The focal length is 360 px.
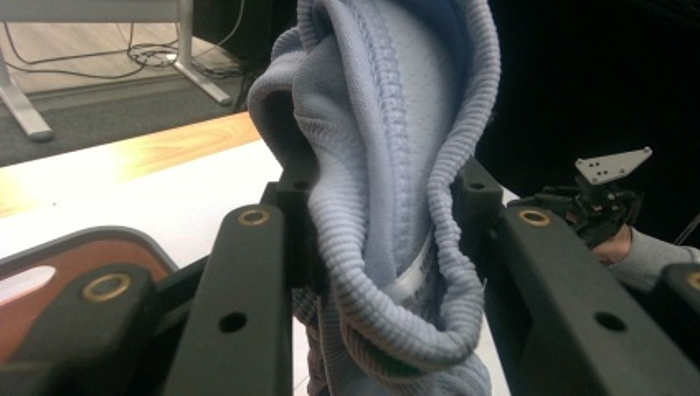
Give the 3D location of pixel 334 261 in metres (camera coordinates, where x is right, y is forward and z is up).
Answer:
(-0.003, 0.079, -0.014)

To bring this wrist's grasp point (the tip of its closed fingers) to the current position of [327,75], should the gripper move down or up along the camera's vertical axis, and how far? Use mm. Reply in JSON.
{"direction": "up", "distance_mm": 27}

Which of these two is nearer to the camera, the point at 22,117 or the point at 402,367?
the point at 402,367

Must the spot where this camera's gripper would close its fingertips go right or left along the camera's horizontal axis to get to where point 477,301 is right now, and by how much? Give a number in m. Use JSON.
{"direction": "right", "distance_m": 0.025}

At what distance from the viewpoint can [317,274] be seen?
0.089 m

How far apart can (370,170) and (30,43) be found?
2.341 meters

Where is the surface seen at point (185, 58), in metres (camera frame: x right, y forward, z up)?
(-0.899, 1.947, 0.765)

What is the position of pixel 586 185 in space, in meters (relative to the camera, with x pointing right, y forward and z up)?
(0.298, 0.448, 0.016)

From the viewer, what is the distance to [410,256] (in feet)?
0.291

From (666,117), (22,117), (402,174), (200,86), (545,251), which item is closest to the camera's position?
(545,251)

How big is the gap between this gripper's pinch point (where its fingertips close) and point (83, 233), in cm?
24.2

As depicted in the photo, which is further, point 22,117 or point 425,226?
point 22,117

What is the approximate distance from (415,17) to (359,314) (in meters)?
0.076

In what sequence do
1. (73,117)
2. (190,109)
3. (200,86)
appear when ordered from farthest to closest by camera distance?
1. (200,86)
2. (190,109)
3. (73,117)

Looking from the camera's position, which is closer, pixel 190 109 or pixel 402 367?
pixel 402 367

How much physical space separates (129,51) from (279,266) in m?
2.386

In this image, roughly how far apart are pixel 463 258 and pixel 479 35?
0.055 meters

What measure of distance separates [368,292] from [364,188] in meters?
0.026

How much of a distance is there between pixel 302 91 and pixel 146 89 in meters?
2.006

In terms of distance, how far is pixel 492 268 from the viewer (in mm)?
86

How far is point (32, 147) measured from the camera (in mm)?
1255

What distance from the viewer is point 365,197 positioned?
0.289 ft

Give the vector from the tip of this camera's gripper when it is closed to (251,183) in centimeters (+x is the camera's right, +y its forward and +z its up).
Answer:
(-13.6, 36.9, 1.5)

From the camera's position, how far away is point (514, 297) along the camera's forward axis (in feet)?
0.248

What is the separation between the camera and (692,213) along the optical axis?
1.032m

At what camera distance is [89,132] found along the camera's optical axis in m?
1.405

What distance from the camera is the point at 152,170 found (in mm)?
465
